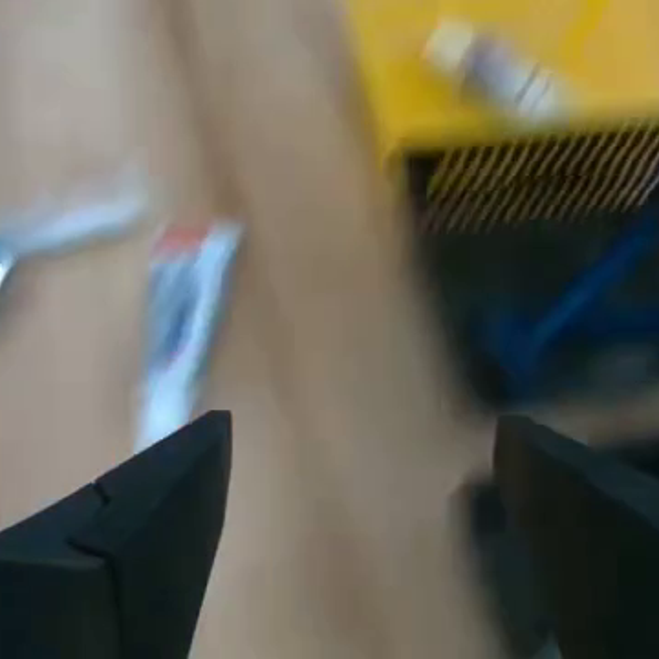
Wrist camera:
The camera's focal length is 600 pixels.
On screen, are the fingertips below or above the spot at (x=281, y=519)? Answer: Above.
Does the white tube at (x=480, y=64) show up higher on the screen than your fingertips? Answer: Yes.
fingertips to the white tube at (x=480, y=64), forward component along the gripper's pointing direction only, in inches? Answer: 8.8 in.
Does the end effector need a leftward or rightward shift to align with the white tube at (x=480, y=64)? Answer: Right.
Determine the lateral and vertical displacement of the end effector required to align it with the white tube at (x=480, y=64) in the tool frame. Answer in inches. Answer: Right by 2.7 in, up by 3.0 in.
